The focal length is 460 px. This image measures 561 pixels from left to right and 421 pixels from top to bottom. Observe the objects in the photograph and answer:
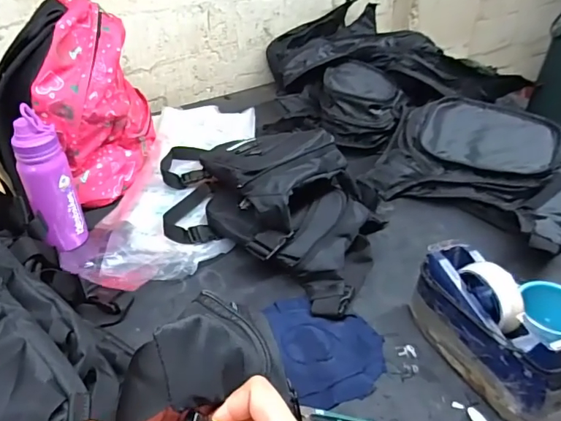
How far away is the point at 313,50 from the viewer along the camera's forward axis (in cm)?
108.0

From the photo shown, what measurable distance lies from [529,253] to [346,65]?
607 mm

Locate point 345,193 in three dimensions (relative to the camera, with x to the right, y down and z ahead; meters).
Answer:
(0.107, -0.029, 0.812)

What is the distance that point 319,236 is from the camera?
0.724 m

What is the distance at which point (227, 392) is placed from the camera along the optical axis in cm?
27.2

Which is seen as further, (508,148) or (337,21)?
(337,21)

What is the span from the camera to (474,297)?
0.586 metres

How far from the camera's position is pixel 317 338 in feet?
2.059

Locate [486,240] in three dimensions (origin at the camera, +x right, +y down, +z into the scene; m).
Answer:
(0.324, 0.048, 0.796)

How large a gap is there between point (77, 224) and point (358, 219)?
1.562 ft

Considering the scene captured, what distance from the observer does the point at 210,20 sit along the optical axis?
126.0 cm

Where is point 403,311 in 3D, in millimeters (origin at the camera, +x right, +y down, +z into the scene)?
(170, 144, 684)

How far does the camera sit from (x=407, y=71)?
1128 millimetres

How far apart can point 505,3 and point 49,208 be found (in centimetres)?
182.7

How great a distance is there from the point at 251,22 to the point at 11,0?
25.07 inches

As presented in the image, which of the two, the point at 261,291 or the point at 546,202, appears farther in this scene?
the point at 546,202

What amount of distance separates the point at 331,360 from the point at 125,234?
409 mm

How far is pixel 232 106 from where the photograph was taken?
1.306 m

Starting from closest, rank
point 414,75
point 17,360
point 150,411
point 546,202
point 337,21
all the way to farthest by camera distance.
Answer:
point 150,411 → point 17,360 → point 546,202 → point 414,75 → point 337,21

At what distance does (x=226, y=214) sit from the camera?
0.789 metres

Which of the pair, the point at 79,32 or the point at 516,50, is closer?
the point at 79,32

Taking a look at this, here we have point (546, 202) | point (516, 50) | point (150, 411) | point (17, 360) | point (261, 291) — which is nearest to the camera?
point (150, 411)

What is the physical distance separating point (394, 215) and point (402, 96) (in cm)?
37.1
